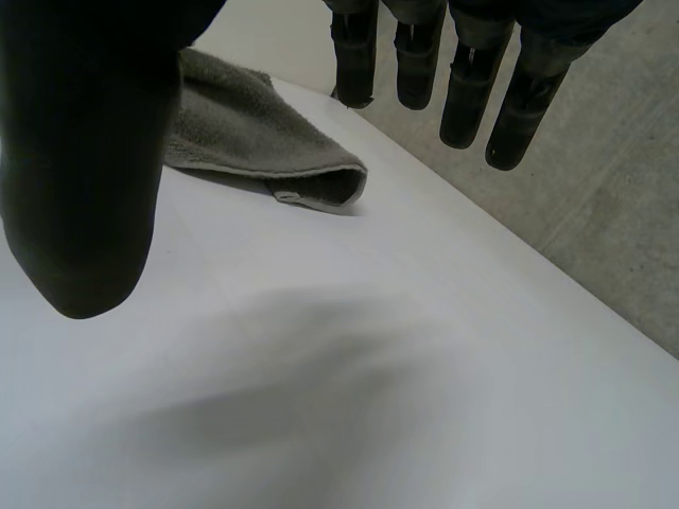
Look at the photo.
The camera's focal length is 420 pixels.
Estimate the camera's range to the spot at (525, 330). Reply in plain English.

In this image, the depth of the spot at (525, 330) is roughly 40.1cm.

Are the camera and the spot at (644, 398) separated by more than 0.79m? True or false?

False

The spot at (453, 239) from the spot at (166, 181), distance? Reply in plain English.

The distance separating the spot at (453, 239) and the spot at (166, 181) is roughly 33.8cm.

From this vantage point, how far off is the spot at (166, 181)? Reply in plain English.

The z-distance from the camera to the spot at (166, 181) is 34.1cm.

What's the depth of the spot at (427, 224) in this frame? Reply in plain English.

The camera sees the spot at (427, 224) at a depth of 52.0cm.

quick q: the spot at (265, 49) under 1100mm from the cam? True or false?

True

